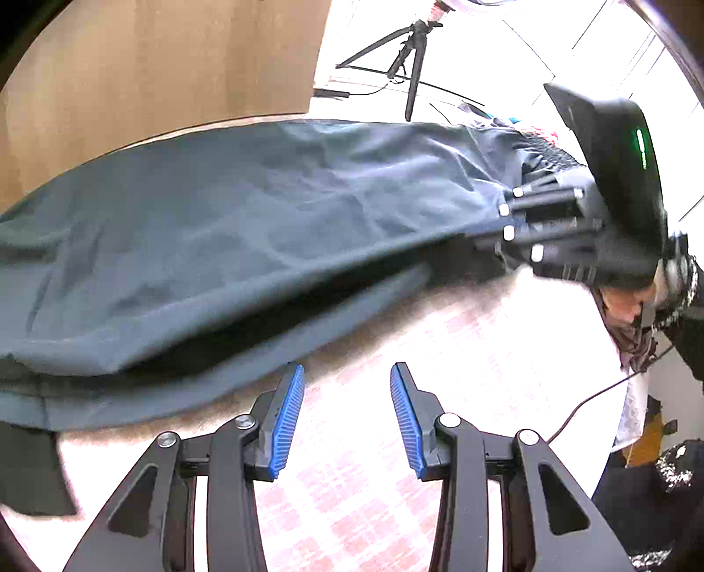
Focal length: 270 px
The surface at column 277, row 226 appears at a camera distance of 7.0 inches.
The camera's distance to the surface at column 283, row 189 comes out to 7.8 inches.
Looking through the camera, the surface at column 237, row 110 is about 8.8 inches away.
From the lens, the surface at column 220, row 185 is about 7.1 inches away.
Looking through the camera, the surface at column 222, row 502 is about 1.7 inches away.
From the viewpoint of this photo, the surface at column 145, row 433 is 4.2 inches away.
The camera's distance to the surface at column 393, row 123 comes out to 10.8 inches.
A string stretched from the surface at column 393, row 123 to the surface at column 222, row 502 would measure 13.9 inches.
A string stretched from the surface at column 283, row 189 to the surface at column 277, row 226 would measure 1.6 inches.
